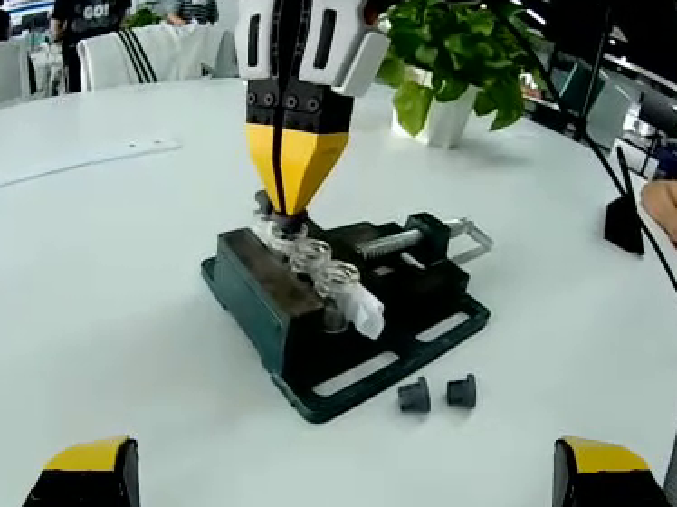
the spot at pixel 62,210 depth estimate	29 cm
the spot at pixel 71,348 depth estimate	17 cm
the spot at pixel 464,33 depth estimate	53 cm
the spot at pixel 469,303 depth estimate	26 cm
